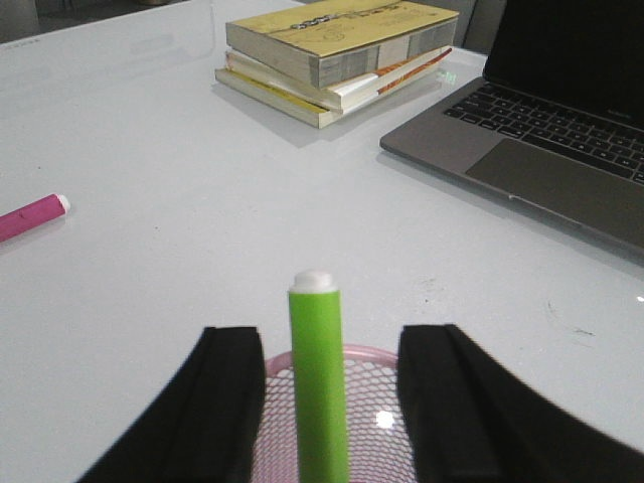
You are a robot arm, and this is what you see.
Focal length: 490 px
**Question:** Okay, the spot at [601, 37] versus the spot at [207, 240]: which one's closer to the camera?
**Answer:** spot at [207, 240]

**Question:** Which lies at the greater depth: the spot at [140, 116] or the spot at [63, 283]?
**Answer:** spot at [140, 116]

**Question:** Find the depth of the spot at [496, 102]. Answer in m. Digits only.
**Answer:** 0.519

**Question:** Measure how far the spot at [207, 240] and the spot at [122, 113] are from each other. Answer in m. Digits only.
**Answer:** 0.216

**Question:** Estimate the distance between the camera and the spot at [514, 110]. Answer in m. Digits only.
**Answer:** 0.506

